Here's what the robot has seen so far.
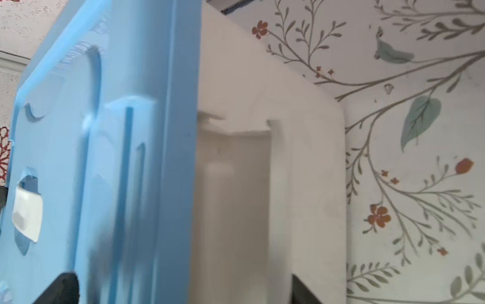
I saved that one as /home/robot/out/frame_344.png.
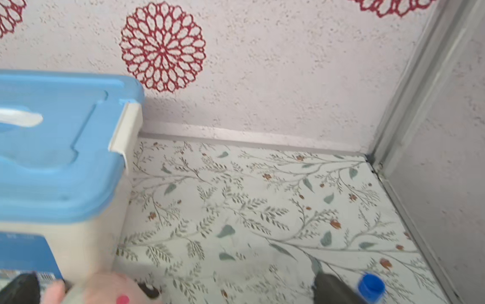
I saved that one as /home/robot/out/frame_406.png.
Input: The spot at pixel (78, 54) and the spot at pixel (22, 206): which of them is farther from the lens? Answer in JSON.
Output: {"estimate": "spot at pixel (78, 54)"}
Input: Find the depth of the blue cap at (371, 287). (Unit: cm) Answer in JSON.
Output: {"estimate_cm": 24.4}
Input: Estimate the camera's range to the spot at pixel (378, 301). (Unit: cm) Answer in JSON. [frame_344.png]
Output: {"estimate_cm": 20.8}
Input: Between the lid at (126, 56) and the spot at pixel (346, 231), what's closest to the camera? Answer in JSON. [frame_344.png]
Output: {"estimate": "lid at (126, 56)"}
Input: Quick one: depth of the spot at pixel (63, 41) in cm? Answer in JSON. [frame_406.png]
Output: {"estimate_cm": 49.5}
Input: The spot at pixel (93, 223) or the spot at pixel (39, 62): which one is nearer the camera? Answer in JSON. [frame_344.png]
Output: {"estimate": "spot at pixel (93, 223)"}
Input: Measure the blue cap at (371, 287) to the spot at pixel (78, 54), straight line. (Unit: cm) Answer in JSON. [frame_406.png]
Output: {"estimate_cm": 57.3}
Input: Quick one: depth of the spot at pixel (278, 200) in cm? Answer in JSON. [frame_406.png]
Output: {"estimate_cm": 51.7}
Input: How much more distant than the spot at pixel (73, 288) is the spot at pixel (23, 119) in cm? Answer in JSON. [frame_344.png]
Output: {"estimate_cm": 15.3}
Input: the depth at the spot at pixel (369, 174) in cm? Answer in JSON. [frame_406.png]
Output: {"estimate_cm": 60.7}
